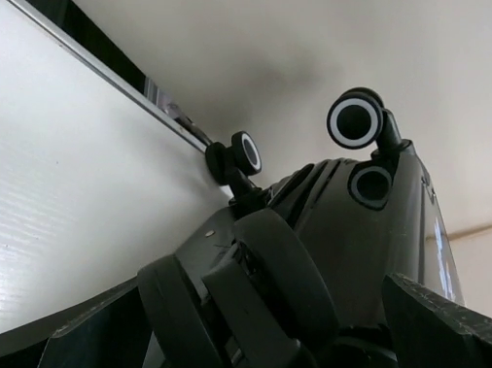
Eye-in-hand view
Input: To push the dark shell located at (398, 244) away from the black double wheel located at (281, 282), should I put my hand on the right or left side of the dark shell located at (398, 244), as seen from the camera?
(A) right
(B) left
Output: B
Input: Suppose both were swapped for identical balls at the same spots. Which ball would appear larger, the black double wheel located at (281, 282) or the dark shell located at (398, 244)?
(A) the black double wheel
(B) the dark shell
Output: A
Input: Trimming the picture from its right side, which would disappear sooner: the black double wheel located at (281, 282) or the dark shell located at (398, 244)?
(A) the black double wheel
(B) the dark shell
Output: B
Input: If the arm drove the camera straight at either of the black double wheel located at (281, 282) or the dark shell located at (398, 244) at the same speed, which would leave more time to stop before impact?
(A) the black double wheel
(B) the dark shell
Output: B
